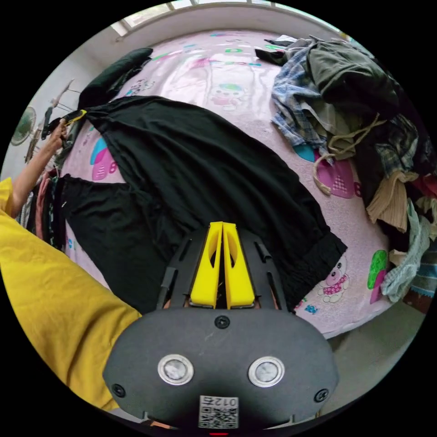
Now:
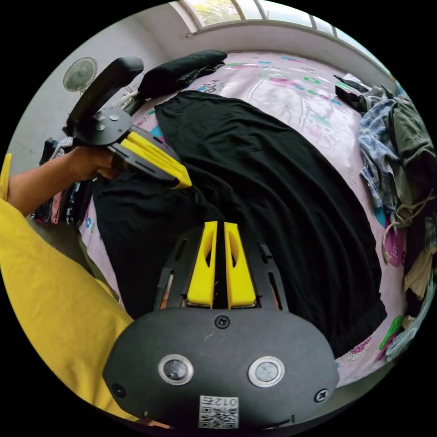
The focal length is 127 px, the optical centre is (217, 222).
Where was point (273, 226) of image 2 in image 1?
[184, 189]
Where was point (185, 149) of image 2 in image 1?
[119, 155]
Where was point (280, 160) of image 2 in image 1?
[184, 137]
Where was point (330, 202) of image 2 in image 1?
[230, 155]
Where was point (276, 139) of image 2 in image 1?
[182, 121]
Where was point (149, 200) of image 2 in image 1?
[105, 203]
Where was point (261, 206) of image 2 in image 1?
[173, 178]
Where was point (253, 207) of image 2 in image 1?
[168, 181]
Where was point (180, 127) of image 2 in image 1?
[114, 137]
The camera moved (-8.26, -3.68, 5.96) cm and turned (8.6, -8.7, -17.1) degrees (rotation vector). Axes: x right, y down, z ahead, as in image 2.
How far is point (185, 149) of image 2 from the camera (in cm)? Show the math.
Match in image 1: (119, 155)
Lens distortion: too large to triangulate
Depth ≈ 23.0 cm
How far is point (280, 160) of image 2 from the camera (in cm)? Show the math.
Match in image 1: (184, 137)
Lens distortion: too large to triangulate
Depth ≈ 17.2 cm
